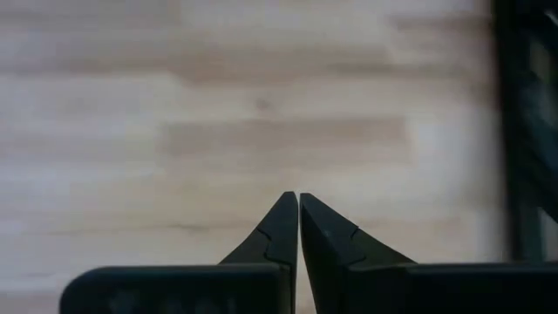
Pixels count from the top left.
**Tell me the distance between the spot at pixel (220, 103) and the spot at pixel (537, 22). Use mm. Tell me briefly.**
Around 265 millimetres, point to point.

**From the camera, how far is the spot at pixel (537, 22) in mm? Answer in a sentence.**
I'd say 225 millimetres.

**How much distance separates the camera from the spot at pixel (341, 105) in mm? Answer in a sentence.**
It's about 251 millimetres away.

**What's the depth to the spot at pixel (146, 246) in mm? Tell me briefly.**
Around 238 millimetres.

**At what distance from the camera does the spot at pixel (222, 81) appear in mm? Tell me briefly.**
Around 245 millimetres.

